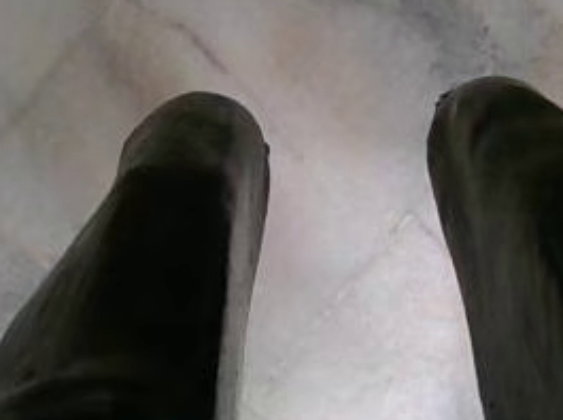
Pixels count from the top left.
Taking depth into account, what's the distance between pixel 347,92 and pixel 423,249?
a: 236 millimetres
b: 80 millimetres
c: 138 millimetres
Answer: c
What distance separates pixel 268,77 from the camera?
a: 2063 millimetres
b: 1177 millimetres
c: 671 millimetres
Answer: c
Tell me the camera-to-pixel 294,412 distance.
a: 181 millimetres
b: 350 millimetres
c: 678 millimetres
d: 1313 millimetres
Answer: c
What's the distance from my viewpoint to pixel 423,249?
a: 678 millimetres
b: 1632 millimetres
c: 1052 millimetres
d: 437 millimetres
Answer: a
